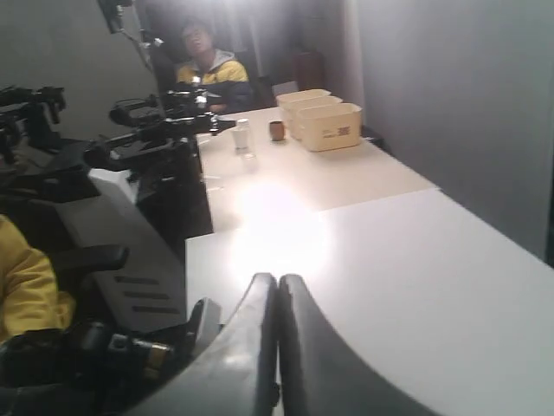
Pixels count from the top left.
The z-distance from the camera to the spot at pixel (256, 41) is 2.93 m.
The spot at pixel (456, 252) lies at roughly 1.00 m from the camera.
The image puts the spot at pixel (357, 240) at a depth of 1.10 m.
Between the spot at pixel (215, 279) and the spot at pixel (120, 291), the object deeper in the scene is the spot at pixel (120, 291).
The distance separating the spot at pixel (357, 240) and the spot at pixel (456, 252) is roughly 0.23 m.
